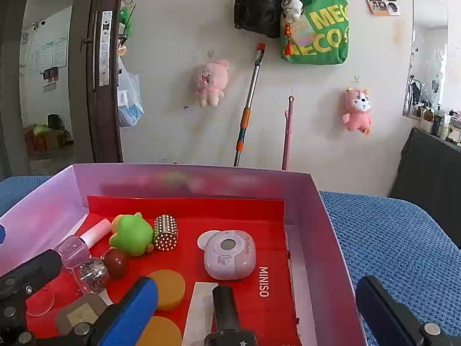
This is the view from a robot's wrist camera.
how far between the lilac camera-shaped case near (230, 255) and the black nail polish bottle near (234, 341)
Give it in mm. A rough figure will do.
79 millimetres.
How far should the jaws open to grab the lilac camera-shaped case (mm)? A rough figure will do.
46 millimetres.
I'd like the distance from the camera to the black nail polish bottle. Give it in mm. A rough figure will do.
135 millimetres.
